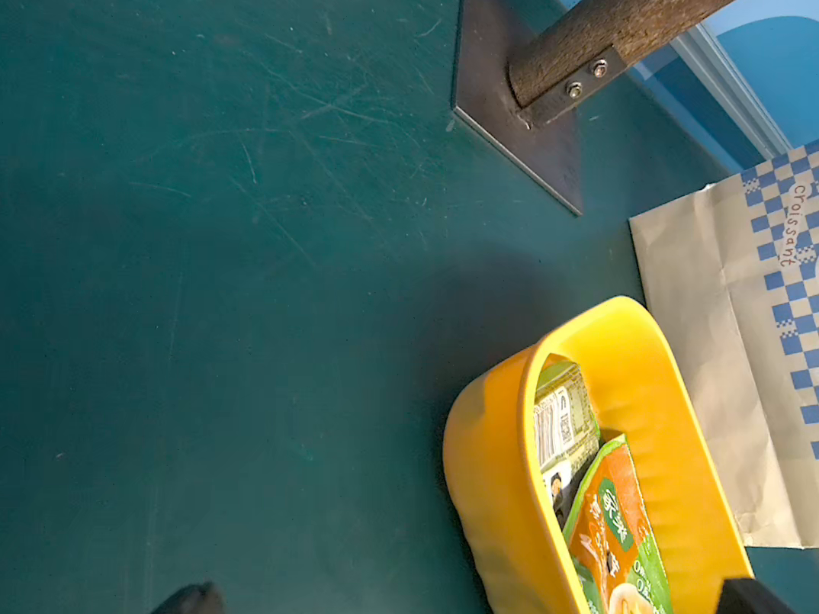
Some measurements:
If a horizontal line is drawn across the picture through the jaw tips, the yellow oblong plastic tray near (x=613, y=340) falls above it.
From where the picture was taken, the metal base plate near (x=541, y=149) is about 36.9 centimetres away.
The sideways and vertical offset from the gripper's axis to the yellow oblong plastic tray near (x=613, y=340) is 8.0 centimetres right and 7.0 centimetres down.
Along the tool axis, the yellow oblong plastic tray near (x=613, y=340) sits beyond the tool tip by 19.0 centimetres.
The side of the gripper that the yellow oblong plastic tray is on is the right.
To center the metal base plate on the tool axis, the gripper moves 4.8 centimetres right and 0.6 centimetres up.
